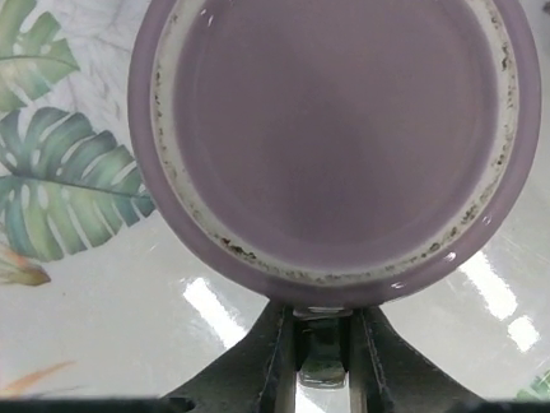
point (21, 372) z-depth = 8.6 inches
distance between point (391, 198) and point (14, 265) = 6.4 inches
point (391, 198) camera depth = 4.1 inches
